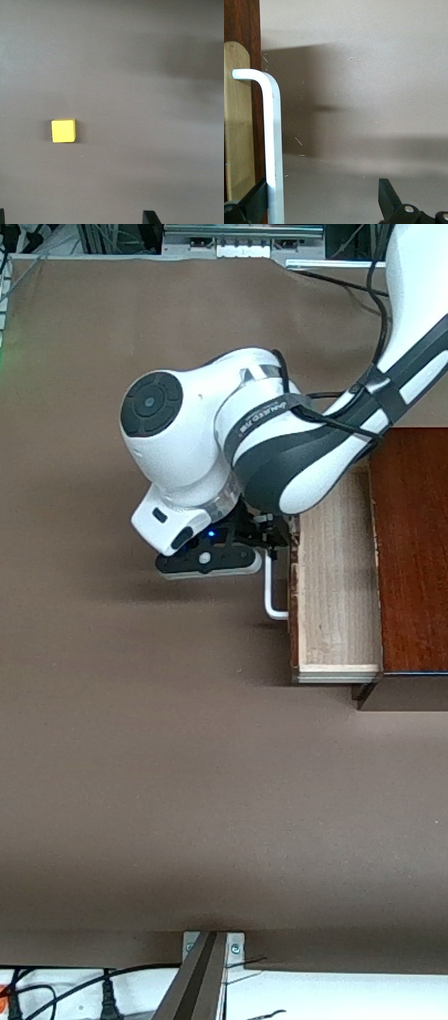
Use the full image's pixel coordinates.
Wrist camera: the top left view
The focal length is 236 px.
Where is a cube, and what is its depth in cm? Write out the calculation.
Position in the image: (63, 131)
Endpoints: (51, 130), (76, 130)
Size in the image = 76 − 51 = 25 px
Actual size ≈ 5.6 cm
Distance from the camera = focal length × actual size / size in the image = 236 × 5.6 / 25 = 52.9 cm
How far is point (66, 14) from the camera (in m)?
0.54
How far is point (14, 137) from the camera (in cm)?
58.6
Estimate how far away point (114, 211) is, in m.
0.61
